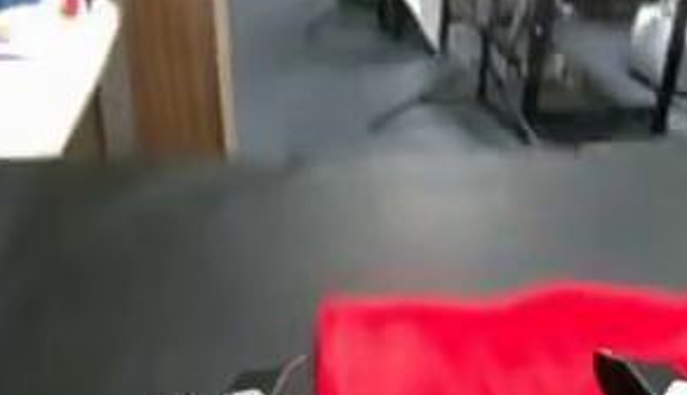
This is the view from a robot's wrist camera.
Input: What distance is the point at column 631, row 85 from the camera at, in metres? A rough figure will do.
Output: ~2.94 metres.
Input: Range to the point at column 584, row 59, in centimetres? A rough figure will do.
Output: ~318 centimetres.
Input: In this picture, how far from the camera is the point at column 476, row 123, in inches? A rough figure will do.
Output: ~101 inches.
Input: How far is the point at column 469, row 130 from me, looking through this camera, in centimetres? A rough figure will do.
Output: ~254 centimetres.
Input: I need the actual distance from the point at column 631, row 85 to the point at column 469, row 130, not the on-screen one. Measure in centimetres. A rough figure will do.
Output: ~85 centimetres.
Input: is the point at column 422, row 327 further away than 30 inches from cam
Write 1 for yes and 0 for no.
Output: 0
